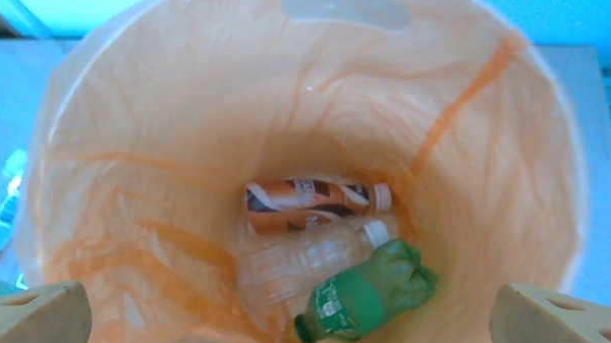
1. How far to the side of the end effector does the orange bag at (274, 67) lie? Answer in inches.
left: 0.6 inches
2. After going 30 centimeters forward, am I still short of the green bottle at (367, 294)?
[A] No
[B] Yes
A
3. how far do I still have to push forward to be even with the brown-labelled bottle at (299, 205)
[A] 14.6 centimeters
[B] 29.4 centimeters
B
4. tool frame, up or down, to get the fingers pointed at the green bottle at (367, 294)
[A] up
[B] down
B
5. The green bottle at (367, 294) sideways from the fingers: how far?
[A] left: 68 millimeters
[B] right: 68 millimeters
B
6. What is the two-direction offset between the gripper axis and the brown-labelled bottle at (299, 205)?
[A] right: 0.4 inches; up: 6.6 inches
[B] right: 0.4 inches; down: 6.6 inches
B
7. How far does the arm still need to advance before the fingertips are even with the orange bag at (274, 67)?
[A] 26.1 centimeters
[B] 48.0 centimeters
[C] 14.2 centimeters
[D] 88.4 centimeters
A
